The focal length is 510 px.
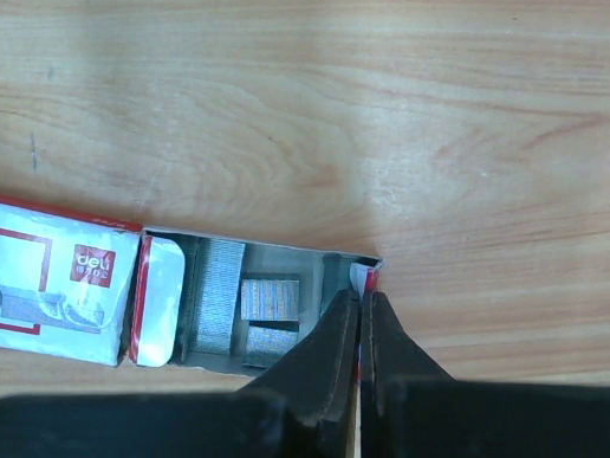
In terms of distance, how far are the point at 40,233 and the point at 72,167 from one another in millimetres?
20

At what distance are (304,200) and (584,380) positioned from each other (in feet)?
0.366

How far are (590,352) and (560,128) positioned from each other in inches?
2.94

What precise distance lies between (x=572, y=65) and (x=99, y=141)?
131 mm

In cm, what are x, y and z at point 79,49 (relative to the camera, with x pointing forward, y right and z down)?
(13.5, -5.6, -4.5)

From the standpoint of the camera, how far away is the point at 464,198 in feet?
0.474

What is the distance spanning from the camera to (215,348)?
147 mm

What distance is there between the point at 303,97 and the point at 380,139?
0.078 feet

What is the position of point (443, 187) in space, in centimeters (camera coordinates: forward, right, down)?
(14.4, 4.0, -1.2)

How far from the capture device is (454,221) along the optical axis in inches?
5.75

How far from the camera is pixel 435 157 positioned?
0.142m

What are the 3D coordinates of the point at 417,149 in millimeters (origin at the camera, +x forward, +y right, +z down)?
(141, 32, -22)

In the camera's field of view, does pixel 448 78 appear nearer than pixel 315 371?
No

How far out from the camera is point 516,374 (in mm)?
158

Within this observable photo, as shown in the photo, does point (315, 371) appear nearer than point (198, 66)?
Yes

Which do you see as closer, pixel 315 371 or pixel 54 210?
pixel 315 371

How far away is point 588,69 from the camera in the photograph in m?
0.136

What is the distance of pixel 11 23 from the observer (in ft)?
0.438

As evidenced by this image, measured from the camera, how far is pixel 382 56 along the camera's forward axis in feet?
0.444

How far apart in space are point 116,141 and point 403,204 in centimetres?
8.0

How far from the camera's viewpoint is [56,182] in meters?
0.143
